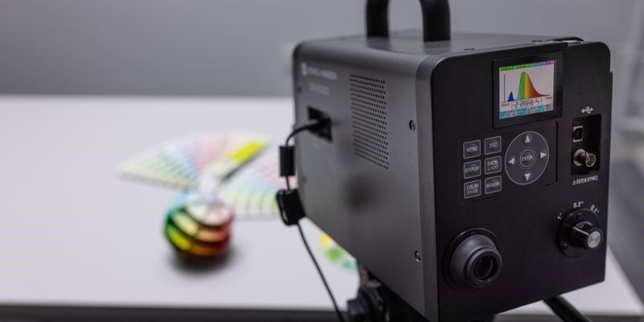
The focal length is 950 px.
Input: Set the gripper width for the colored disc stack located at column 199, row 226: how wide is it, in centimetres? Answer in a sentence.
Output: The colored disc stack located at column 199, row 226 has a width of 9.1 centimetres.
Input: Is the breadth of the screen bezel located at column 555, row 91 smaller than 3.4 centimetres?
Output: no
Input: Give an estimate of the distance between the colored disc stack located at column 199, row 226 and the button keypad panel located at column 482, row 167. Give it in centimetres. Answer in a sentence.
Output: The real-world distance between the colored disc stack located at column 199, row 226 and the button keypad panel located at column 482, row 167 is approximately 61.2 centimetres.
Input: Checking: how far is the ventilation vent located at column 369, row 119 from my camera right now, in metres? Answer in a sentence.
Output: The ventilation vent located at column 369, row 119 lies at roughly 0.790 metres from the camera.
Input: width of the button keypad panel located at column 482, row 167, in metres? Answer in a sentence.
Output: From the image, the width of the button keypad panel located at column 482, row 167 is estimated at 0.030 metres.
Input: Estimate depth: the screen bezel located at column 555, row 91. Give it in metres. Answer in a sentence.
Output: From the lens, the screen bezel located at column 555, row 91 is about 0.738 metres away.
